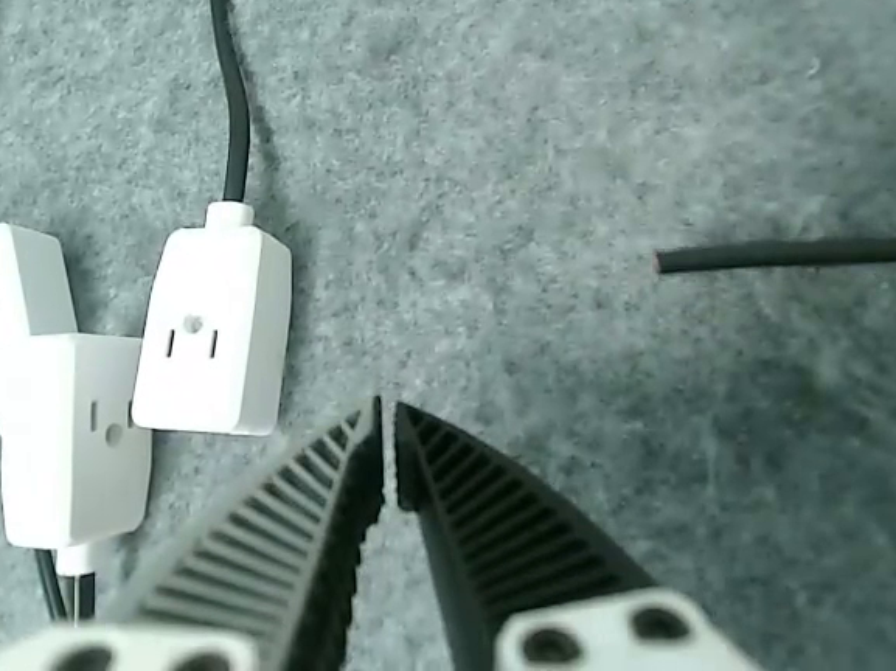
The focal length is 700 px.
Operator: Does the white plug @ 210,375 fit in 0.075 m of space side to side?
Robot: yes
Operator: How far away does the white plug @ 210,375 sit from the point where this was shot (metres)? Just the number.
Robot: 0.162
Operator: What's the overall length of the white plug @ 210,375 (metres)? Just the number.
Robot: 0.056
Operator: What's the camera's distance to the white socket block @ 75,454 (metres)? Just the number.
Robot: 0.162
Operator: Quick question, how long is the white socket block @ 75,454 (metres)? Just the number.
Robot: 0.048
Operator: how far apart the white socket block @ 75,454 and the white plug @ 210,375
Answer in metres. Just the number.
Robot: 0.036
